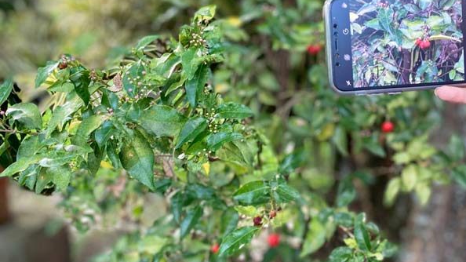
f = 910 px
Taking its longest dimension, the green leaf seen at [139, 159] measures about 1.6 inches.
The estimated width of the green leaf seen at [139, 159] is 0.9 inches.
The photo places the green leaf seen at [139, 159] at a depth of 24.9 inches.
The camera is separated from the black smartphone seen at [417, 38] by 29.0 inches.
